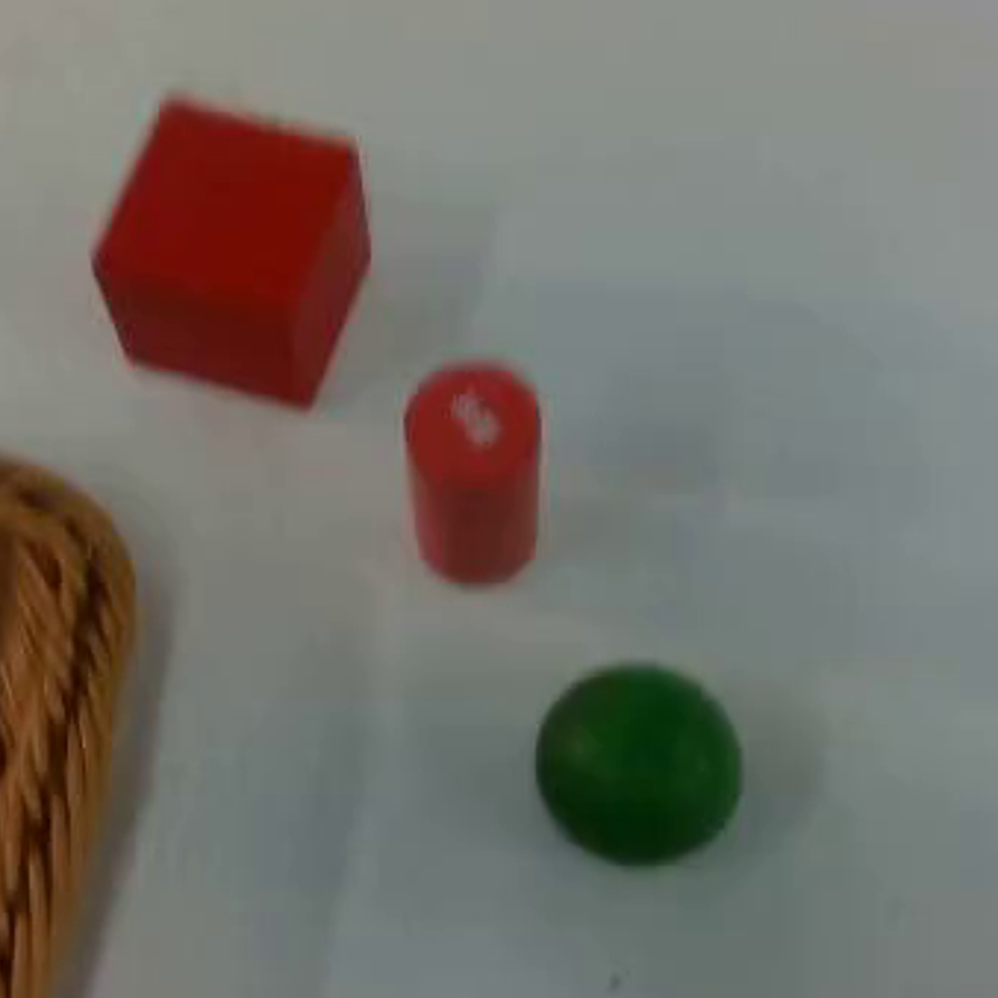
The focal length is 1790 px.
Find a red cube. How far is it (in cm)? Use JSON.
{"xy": [236, 251], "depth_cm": 40.6}
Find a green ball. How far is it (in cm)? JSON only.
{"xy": [640, 761], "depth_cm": 36.8}
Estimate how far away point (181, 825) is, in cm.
40.3
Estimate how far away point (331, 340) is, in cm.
44.1
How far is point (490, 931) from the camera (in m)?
0.392
